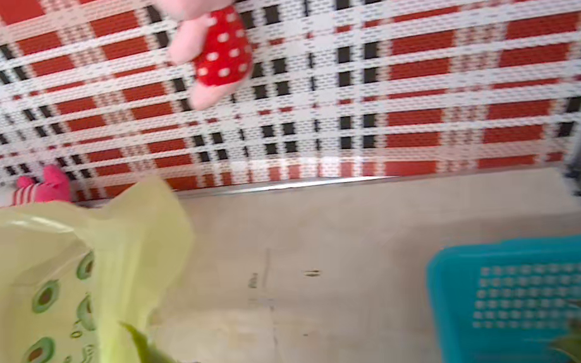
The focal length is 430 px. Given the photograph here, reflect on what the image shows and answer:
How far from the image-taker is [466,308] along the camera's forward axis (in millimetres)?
468

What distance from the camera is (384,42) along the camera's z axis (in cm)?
57.1

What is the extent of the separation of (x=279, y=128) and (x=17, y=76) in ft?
1.311

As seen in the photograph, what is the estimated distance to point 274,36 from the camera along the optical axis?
557 mm

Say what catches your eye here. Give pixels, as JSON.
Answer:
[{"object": "turquoise mesh basket", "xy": [490, 276]}]

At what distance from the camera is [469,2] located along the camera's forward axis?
54.0cm

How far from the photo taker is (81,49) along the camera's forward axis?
546mm

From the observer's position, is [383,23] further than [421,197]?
No

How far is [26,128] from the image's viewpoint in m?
0.630

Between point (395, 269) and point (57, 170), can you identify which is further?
point (57, 170)

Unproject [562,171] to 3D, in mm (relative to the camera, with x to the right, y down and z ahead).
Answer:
(334, -7, 656)

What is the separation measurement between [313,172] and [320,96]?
0.417 ft

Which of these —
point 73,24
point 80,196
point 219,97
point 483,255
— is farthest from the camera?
point 80,196

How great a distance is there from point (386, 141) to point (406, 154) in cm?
3.6

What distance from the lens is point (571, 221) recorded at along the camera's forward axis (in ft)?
1.920

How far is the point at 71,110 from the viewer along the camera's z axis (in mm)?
612

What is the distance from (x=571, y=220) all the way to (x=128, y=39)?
572mm

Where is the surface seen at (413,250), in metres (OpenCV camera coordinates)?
(0.143, 0.082, 0.576)
